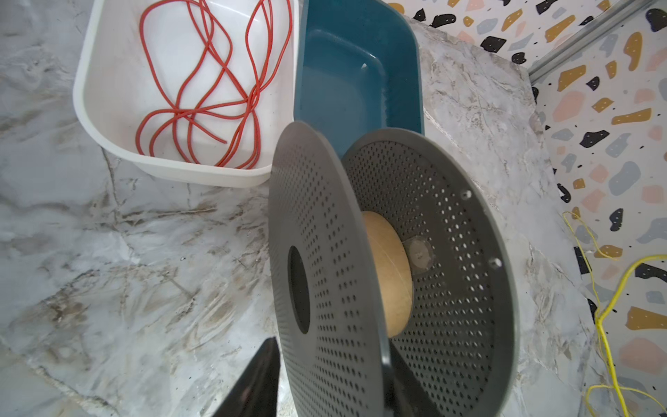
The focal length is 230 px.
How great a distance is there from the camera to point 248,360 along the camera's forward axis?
0.23 metres

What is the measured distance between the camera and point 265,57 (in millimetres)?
292

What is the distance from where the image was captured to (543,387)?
1.196 feet

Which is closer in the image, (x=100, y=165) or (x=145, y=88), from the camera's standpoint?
(x=100, y=165)

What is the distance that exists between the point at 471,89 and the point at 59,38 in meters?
0.60

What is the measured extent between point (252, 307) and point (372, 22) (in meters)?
0.37

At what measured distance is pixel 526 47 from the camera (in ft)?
1.77

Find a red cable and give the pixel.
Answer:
[202,90]

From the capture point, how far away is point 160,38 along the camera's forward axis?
10.07 inches

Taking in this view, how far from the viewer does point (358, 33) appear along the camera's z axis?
33.4cm

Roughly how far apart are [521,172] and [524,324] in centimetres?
27.0

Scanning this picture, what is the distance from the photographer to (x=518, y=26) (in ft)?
1.63

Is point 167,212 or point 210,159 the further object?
point 210,159

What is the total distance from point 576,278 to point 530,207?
0.536ft

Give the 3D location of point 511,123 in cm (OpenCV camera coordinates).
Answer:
(38.2, -18.8, 49.1)

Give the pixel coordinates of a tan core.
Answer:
(392,274)

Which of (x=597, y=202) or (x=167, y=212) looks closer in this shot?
(x=167, y=212)

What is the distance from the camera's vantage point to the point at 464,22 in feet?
1.58

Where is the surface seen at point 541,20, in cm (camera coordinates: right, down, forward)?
(43.9, -38.5, 48.6)
